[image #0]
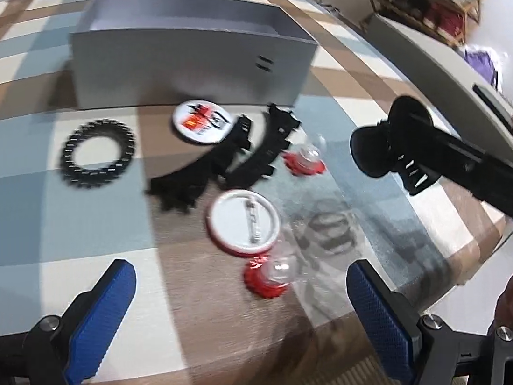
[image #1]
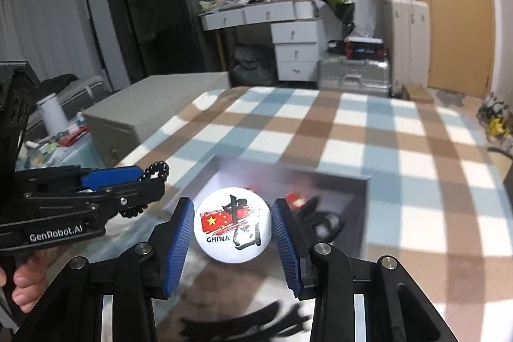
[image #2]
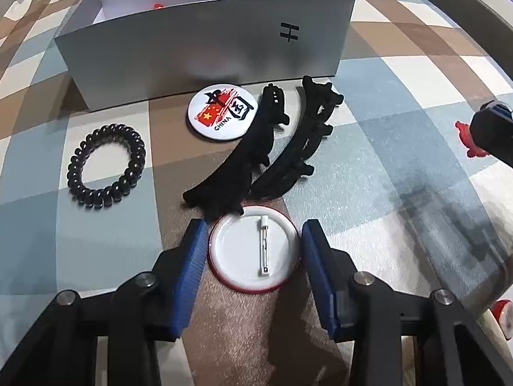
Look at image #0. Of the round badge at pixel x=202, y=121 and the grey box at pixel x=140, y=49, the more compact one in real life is the round badge.
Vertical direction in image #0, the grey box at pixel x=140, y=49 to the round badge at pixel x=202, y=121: down.
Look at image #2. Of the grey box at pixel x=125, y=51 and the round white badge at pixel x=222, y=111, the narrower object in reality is the round white badge.
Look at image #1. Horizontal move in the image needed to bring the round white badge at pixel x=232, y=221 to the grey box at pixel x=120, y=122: left.
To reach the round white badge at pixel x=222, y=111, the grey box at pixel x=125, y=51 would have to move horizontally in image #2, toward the right.
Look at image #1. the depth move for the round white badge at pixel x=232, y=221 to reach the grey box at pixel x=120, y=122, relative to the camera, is farther
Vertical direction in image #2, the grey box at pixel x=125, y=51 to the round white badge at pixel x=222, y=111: down.
